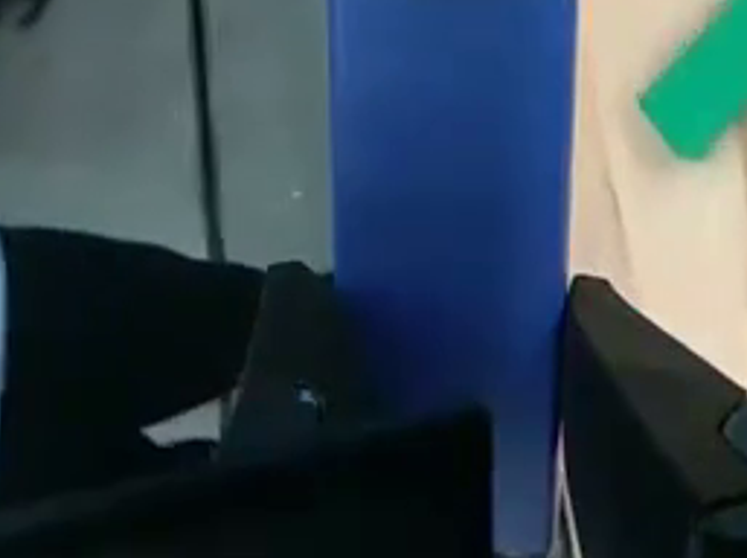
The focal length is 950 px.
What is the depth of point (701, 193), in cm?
34.0
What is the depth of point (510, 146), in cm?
9.5
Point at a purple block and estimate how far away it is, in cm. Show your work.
Pixel: (454, 132)
Opposite edges: (332, 212), (568, 212)
Apparent size = 568 - 332 = 236 px
True size ~ 2.4 cm
Depth = focal length * true size / apparent size = 950 * 2.4 / 236 = 9.7 cm
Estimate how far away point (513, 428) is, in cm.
10.3
